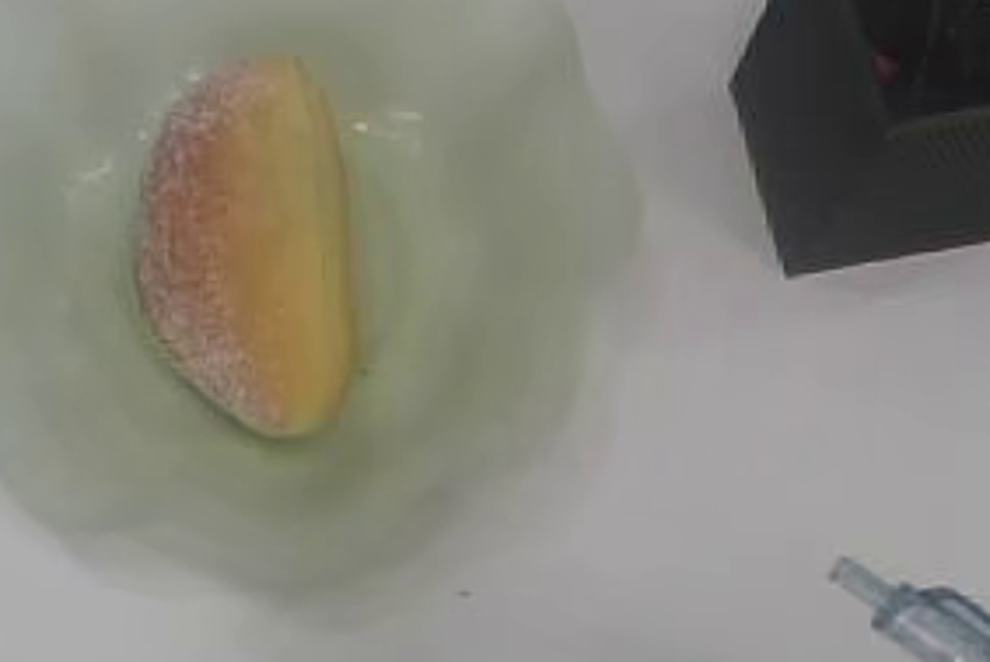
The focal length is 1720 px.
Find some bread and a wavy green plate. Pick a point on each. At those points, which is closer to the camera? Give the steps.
Bread: at (239, 243), depth ≈ 48.5 cm
Wavy green plate: at (498, 201), depth ≈ 53.6 cm
Compare the depths: 48.5 < 53.6
Closer to the camera: bread
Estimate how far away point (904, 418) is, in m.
0.530
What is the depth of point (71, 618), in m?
0.516
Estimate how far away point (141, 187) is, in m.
0.511
